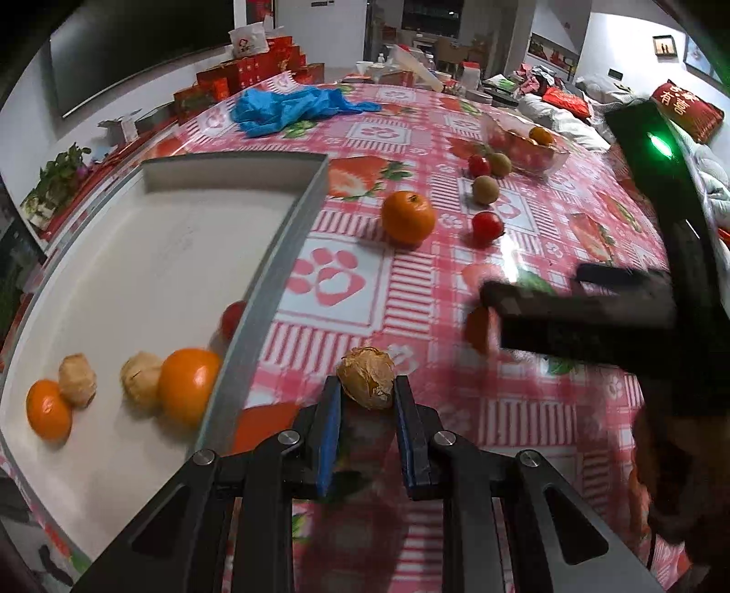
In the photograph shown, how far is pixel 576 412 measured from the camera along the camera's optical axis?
125mm

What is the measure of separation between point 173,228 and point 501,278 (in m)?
0.25

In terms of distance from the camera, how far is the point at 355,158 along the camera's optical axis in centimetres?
25.3

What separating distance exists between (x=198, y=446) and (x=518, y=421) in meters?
0.15

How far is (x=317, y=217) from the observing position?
19.7 centimetres

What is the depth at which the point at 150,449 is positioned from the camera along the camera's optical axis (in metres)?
0.10

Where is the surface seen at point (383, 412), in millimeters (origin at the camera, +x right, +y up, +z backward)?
(7, -46, -125)

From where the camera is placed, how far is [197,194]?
204mm

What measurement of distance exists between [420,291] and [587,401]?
0.13 m

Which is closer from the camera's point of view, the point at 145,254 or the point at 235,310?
the point at 235,310

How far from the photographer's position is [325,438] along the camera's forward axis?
80 millimetres

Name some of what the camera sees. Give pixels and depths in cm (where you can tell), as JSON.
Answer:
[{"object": "tablecloth", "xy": [411, 282], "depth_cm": 16.8}, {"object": "tray", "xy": [283, 236], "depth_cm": 13.4}, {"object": "papery tan husk fruit", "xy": [366, 377], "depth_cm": 10.8}, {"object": "red tomato", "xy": [233, 316]}]

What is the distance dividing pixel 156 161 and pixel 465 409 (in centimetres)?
33.2

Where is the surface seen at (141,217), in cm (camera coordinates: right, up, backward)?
(-21.1, 8.8, -18.9)

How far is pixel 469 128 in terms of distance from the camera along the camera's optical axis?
1.156 feet

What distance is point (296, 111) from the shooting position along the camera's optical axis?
291mm

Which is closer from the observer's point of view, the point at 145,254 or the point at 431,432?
the point at 431,432

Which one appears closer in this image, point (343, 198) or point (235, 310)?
point (235, 310)
